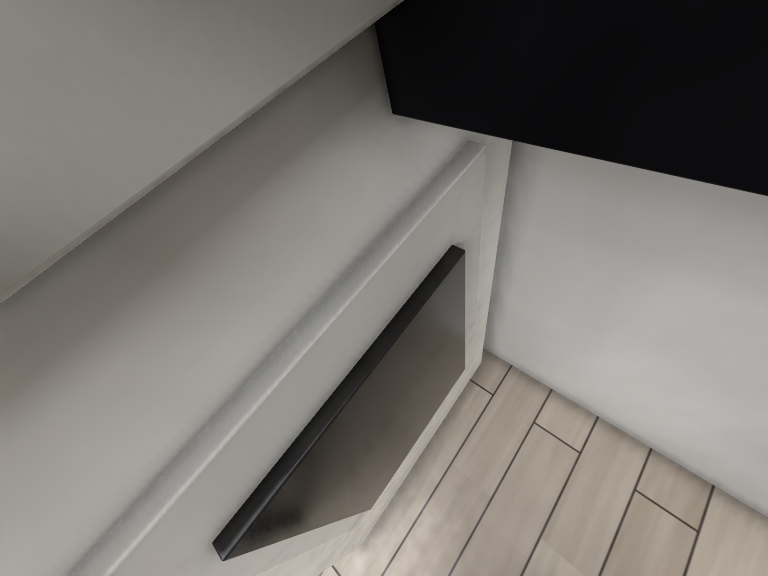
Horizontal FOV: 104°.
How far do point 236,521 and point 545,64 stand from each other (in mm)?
269

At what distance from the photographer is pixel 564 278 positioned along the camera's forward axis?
0.447 meters

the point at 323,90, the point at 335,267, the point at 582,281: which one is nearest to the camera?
the point at 323,90

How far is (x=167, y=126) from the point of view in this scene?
0.064 m

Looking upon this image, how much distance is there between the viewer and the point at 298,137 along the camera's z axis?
0.393ft

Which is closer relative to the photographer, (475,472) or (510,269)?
(510,269)

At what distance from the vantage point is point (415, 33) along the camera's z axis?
0.115m

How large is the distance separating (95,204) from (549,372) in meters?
0.830

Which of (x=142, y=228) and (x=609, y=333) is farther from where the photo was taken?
(x=609, y=333)

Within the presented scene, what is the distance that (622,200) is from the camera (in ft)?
1.012

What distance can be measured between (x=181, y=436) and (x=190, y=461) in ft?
0.045

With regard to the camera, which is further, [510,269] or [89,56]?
[510,269]

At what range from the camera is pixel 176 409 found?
0.134 m

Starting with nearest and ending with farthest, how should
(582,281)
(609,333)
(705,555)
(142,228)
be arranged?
(142,228)
(582,281)
(609,333)
(705,555)

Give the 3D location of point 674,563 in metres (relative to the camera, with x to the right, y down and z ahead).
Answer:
(0.563, 0.534, 0.582)

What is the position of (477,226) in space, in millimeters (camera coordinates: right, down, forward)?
(87, -58, 281)

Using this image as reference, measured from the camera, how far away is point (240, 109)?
0.238 feet

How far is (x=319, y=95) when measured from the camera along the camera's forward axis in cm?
11.9

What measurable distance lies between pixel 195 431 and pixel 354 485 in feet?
0.728

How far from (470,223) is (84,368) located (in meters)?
0.254

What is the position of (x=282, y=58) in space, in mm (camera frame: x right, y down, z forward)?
(-25, -57, 75)

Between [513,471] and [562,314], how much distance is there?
43.7 centimetres

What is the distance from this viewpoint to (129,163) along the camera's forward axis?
0.202ft
